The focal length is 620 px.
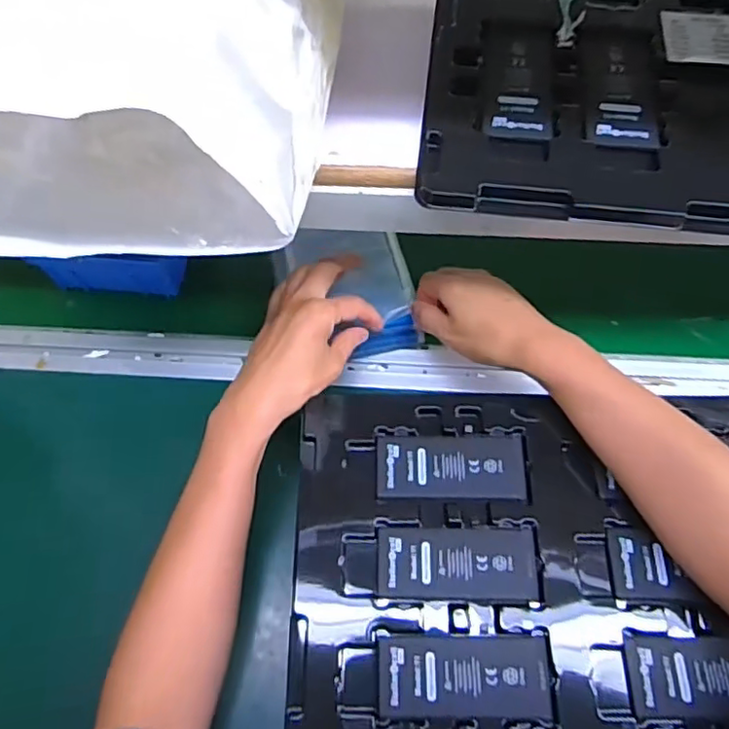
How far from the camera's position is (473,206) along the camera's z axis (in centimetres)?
34.7

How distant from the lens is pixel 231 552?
42.7cm

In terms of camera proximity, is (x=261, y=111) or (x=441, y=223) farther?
(x=441, y=223)

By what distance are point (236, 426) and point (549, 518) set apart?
0.217 metres

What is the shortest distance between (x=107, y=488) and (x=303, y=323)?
439 mm

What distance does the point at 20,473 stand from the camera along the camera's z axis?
682mm

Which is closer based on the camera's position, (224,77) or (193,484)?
(224,77)

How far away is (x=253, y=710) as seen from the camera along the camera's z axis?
447 millimetres

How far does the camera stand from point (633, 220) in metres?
0.341

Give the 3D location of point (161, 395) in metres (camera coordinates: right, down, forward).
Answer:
(-0.253, 0.038, 0.776)

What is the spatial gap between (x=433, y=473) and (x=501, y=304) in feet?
0.433

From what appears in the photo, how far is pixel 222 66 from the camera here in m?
0.251

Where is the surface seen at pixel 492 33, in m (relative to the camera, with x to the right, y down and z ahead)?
(0.085, -0.220, 0.396)

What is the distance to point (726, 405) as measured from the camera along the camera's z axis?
1.512 ft

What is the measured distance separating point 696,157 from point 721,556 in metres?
0.229

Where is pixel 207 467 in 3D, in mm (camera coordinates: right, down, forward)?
(-106, 69, 426)

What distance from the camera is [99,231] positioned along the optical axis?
0.338 m

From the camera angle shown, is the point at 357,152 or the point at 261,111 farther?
the point at 357,152

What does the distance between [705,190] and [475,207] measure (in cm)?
12.6

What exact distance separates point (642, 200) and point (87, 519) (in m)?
0.672

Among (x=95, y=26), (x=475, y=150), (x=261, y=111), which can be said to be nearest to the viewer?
(x=95, y=26)

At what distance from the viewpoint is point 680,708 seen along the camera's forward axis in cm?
36.6

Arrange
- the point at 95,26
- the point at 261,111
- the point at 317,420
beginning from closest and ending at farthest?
the point at 95,26 < the point at 261,111 < the point at 317,420
